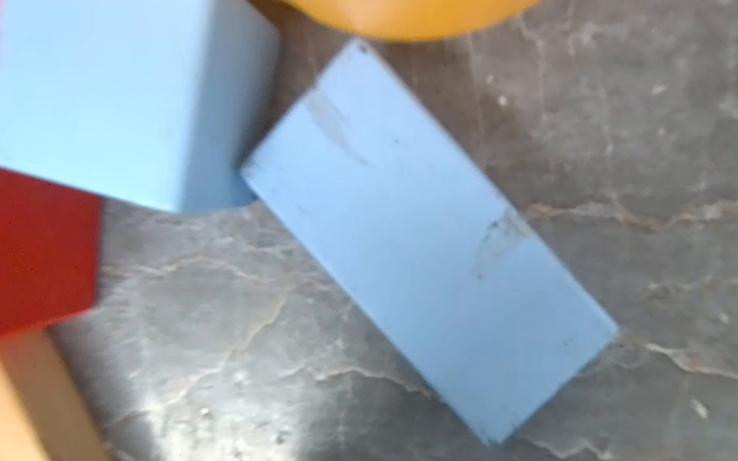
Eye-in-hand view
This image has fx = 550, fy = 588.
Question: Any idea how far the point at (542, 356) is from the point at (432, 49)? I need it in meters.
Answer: 0.054 m

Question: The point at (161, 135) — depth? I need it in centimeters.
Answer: 7.9 cm

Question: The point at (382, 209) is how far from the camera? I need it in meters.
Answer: 0.089 m

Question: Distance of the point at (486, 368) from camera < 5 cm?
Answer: No

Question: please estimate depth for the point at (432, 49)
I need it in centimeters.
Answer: 10.0 cm

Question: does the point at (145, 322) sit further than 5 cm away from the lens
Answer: Yes

